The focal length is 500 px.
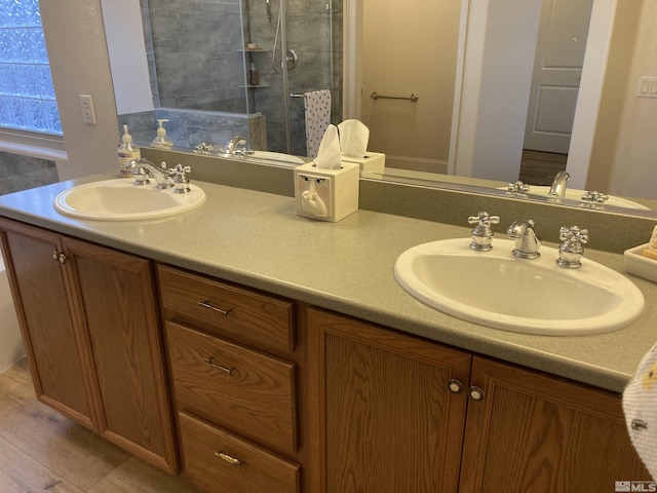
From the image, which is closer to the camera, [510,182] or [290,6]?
[510,182]

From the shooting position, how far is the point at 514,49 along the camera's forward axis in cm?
129

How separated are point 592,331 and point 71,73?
2263mm

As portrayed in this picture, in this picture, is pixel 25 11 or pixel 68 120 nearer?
pixel 68 120

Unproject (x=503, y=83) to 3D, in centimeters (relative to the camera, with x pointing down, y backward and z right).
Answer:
(-43, -133, 46)

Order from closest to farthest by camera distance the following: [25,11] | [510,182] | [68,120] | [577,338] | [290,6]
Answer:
[577,338], [510,182], [290,6], [68,120], [25,11]

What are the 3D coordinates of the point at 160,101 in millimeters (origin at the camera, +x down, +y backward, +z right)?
(-614, -2123, -709)

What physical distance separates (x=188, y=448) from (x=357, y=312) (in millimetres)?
829

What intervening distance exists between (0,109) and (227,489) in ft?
9.51

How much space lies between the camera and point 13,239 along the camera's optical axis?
1687mm

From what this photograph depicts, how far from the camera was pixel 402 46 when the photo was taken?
1.43m

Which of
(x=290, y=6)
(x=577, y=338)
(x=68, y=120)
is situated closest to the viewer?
(x=577, y=338)

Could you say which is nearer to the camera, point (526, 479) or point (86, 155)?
point (526, 479)

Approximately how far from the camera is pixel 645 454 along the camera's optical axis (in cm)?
59

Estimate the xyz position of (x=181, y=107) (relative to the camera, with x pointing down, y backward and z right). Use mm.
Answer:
(-573, -2070, -607)

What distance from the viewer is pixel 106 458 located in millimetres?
1846

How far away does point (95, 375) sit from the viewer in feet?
5.48

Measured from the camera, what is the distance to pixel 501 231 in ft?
4.61

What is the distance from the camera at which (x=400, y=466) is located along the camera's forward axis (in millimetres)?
1101

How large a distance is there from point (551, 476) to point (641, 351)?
0.91 ft

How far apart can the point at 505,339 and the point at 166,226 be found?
101cm

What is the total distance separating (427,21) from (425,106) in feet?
0.74

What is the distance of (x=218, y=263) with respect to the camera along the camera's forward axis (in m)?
1.22
